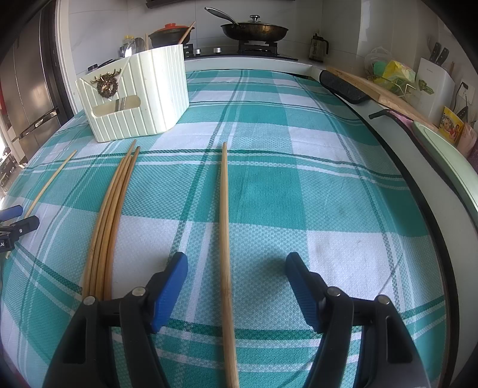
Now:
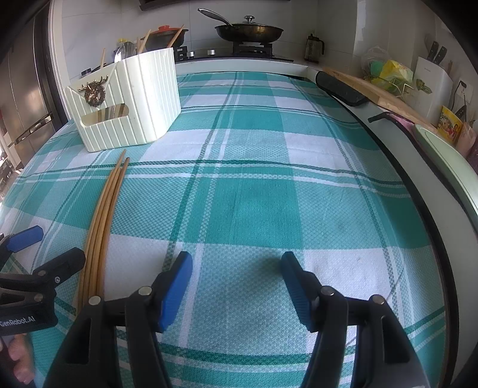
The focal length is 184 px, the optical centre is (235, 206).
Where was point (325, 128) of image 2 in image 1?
[327, 124]
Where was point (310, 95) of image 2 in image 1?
[314, 92]
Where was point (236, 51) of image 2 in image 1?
[241, 49]
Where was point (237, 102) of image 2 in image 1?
[243, 98]
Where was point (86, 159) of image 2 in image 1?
[96, 148]
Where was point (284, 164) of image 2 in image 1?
[288, 154]
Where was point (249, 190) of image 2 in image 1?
[256, 176]
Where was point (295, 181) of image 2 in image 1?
[298, 169]
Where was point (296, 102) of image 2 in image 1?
[300, 99]
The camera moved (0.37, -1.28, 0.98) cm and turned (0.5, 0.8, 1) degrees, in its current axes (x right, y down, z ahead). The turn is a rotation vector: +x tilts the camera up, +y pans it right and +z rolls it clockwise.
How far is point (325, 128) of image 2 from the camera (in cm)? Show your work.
Match in image 1: (327, 124)
Lens distortion: too large to triangulate
Estimated depth ≈ 24.5 cm
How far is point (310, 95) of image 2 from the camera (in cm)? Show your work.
Match in image 1: (314, 92)
Lens distortion: too large to triangulate
Estimated depth ≈ 36.9 cm
